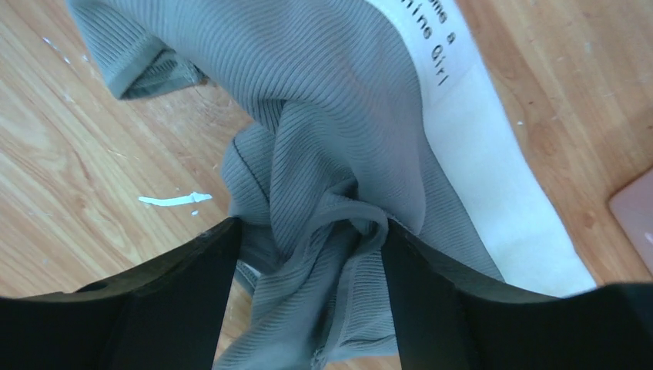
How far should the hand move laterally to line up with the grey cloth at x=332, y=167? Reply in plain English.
The left-right offset of the grey cloth at x=332, y=167 with respect to the end effector is 9 millimeters to the right.
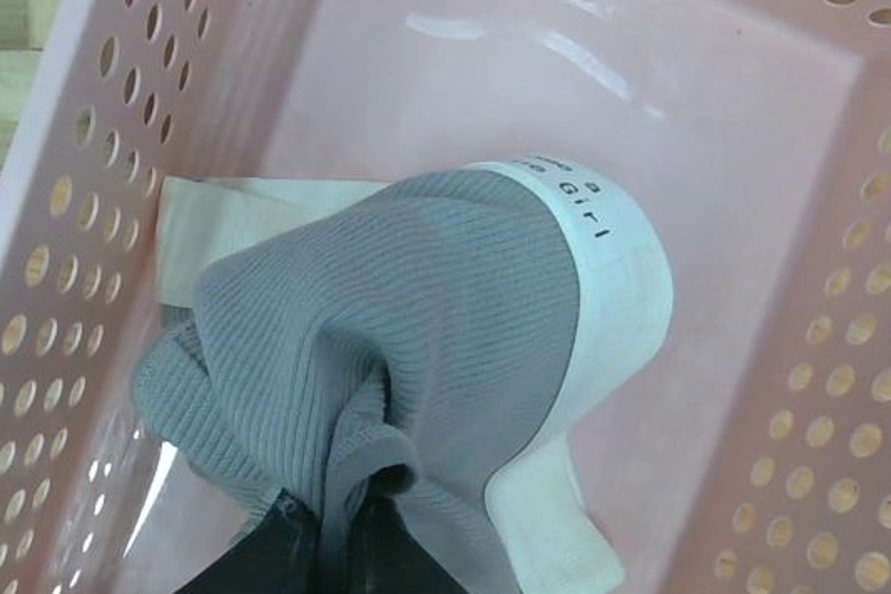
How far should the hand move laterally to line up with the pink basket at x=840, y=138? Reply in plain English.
The left-right offset of the pink basket at x=840, y=138 with respect to the end effector is 153 millimeters to the right.
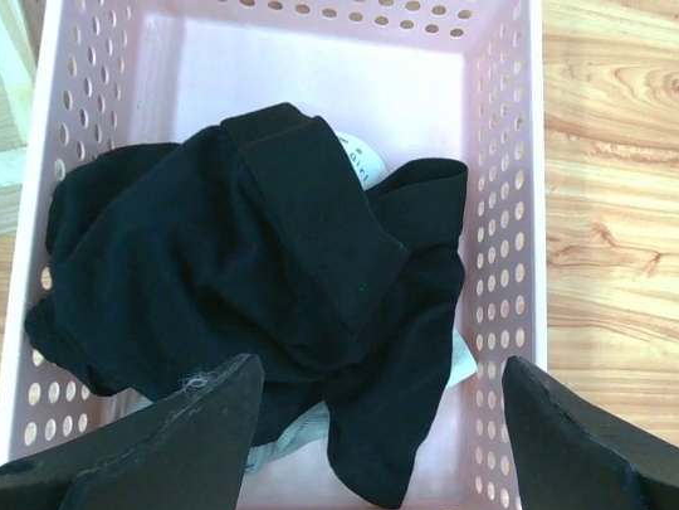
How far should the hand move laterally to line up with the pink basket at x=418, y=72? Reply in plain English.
The left-right offset of the pink basket at x=418, y=72 with respect to the end effector is 14 millimeters to the right.
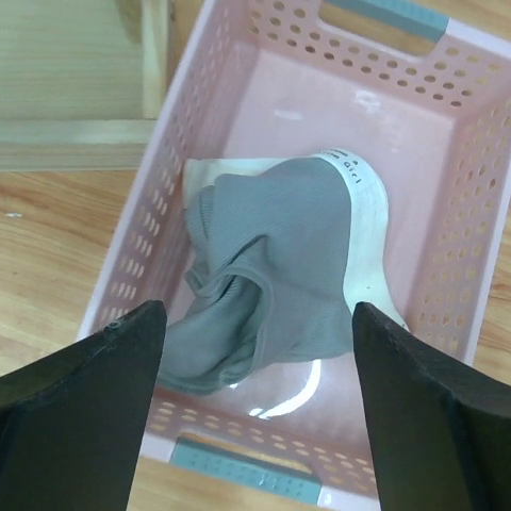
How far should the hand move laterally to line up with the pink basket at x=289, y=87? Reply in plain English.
The left-right offset of the pink basket at x=289, y=87 with respect to the end effector is 14 millimeters to the right.
